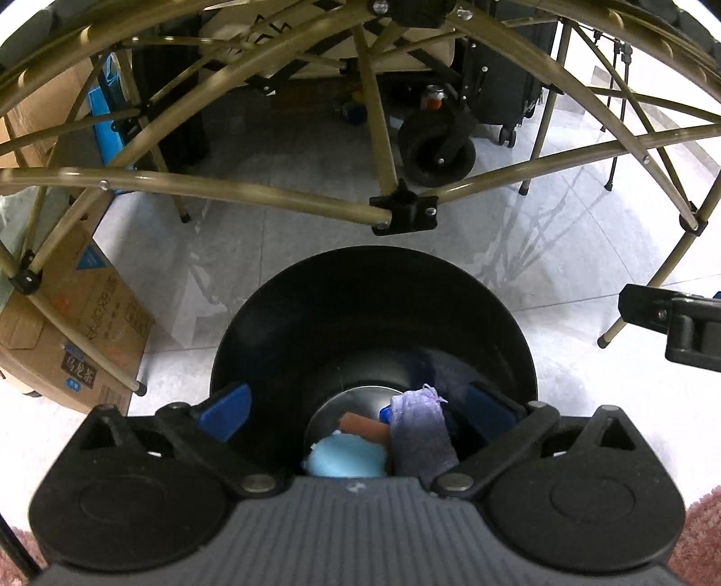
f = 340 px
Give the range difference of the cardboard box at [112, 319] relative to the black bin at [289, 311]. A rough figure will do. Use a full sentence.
From the camera, the cardboard box at [112, 319] is more distant than the black bin at [289, 311] by 156 mm.
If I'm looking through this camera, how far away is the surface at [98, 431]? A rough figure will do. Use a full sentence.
The depth of the surface at [98, 431] is 70 mm.
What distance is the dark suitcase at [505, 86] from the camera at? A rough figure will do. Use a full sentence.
From where the picture was taken, the dark suitcase at [505, 86] is about 668 mm away.
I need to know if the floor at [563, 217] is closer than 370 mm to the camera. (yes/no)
No.
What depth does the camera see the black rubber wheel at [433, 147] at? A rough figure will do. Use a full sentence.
The black rubber wheel at [433, 147] has a depth from the camera of 668 mm.
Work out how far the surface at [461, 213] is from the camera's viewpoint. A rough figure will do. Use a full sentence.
From the look of it, the surface at [461, 213] is 692 mm from the camera.
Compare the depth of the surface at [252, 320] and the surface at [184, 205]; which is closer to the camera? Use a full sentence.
Looking at the surface at [252, 320] and the surface at [184, 205], what sits nearer the lens is the surface at [252, 320].
